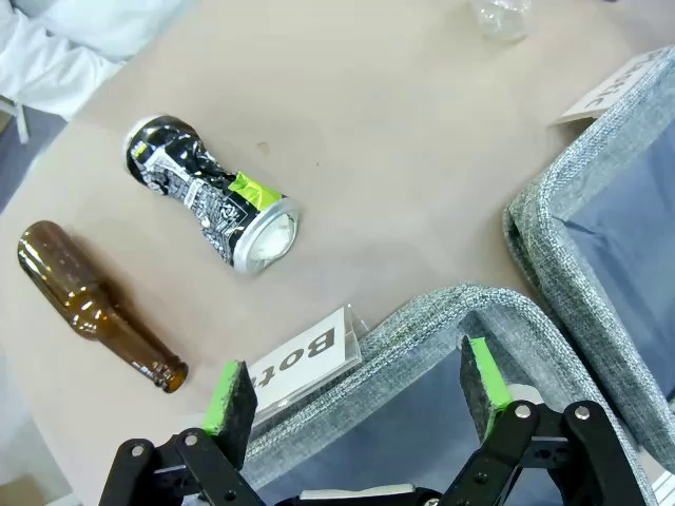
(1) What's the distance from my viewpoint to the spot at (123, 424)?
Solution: About 10.5 inches.
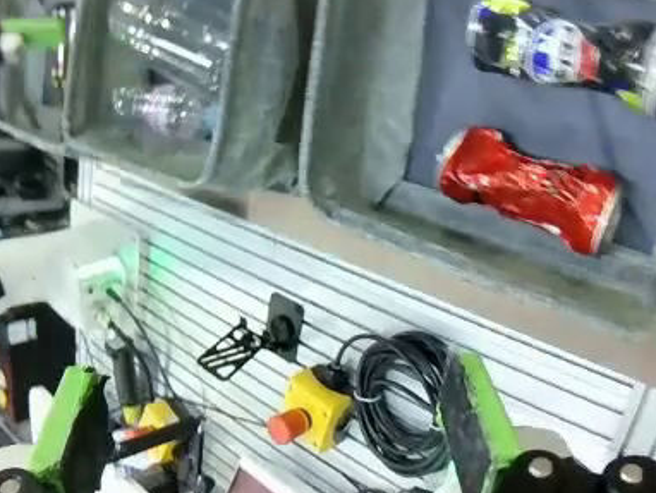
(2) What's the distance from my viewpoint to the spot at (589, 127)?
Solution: About 15.3 inches.
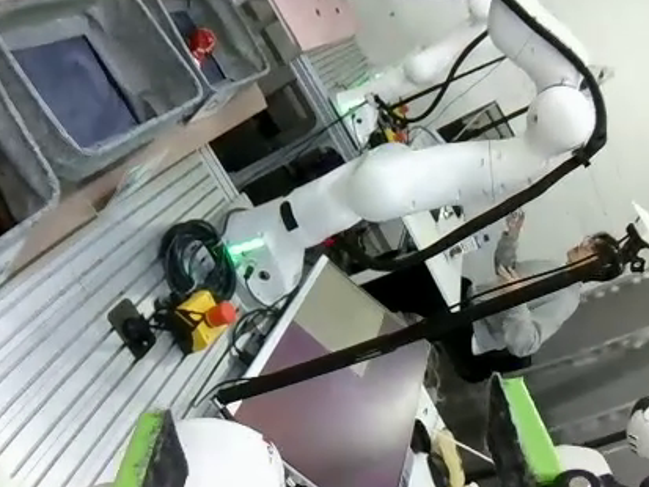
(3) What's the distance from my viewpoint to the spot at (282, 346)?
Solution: About 42.1 inches.
